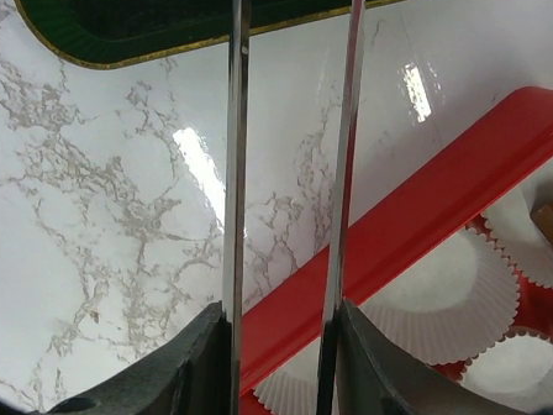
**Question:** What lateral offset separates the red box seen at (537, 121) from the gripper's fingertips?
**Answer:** Right by 97 mm.

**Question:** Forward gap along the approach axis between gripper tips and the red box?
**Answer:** 72 mm.

